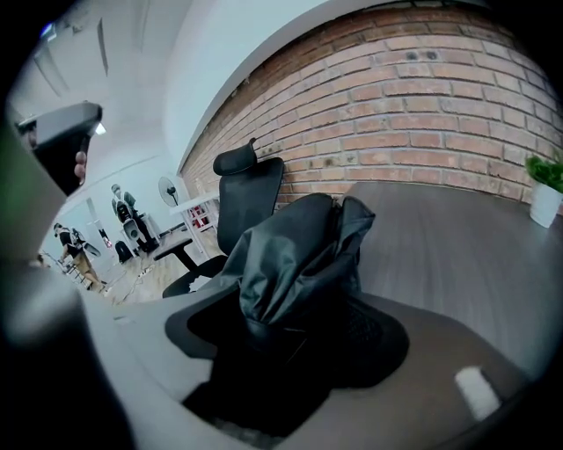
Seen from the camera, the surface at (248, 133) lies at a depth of 0.740m.
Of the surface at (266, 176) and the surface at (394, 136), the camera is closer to the surface at (394, 136).
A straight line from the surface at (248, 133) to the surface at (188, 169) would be 2.134m long.
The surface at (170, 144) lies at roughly 2.060m from the camera.
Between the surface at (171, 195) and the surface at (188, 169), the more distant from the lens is the surface at (171, 195).
